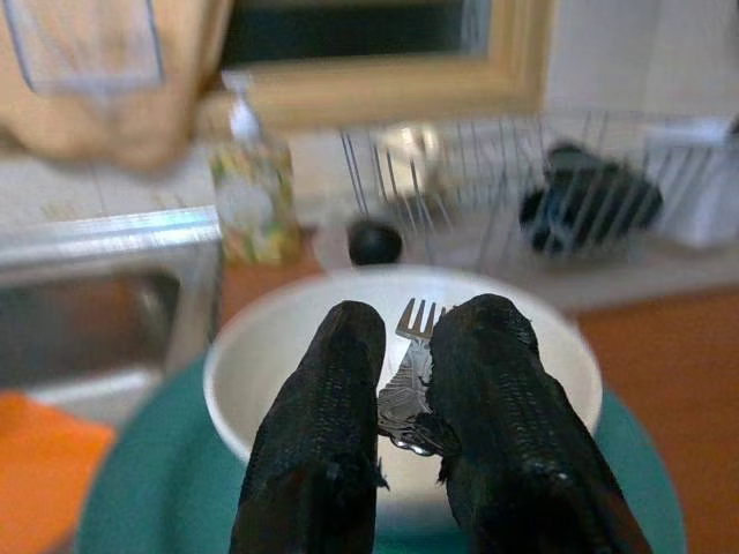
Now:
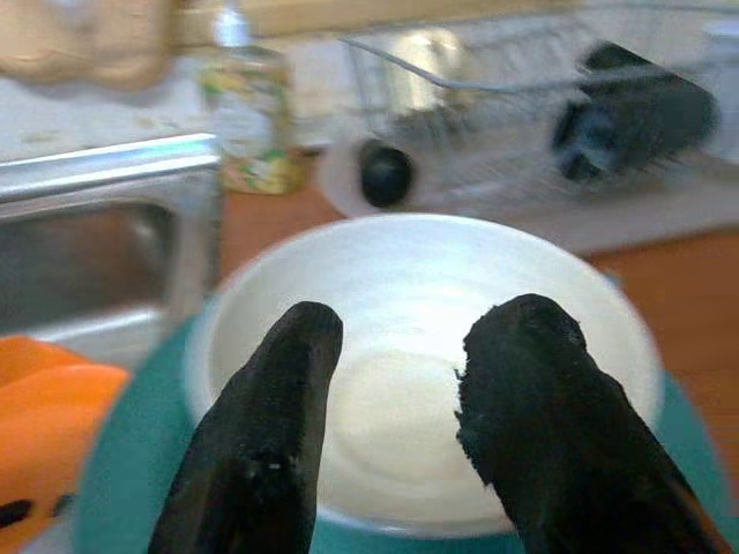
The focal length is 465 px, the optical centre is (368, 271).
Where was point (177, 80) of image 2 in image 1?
[190, 164]
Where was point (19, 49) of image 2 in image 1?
[53, 136]
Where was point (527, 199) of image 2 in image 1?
[501, 269]
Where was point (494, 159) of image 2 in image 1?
[471, 235]
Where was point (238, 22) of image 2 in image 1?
[249, 116]
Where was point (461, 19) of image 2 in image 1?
[442, 119]
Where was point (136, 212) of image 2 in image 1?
[142, 279]
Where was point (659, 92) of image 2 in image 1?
[608, 180]
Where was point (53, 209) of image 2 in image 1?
[63, 275]
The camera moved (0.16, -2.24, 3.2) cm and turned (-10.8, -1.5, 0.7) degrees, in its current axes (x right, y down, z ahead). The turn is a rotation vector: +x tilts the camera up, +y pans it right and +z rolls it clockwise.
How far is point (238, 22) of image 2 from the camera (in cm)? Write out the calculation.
Same point in image 1: (249, 116)
Lens distortion: small
Corrected for the turn = (249, 116) rotated by (10.8, 1.5, -0.7) degrees = (250, 14)
Shift in x = 250 − 238 = 12 px
Pixels from centre = 250 − 368 = -118 px
Depth = (focal length × move right − pixels from centre × move ahead) / shift = (465 × 0.16 − (-118) × 3.2) / 12 = (74.4 − (-377.6)) / 12 = 452 / 12 = 37.7 cm
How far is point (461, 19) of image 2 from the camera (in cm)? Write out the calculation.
Same point in image 1: (442, 119)
Lens distortion: small
Corrected for the turn = (442, 119) rotated by (10.8, 1.5, -0.7) degrees = (459, 12)
Shift in y = 12 − 19 = -7 px, too small to triangulate
Depth ≈ 52.2 cm
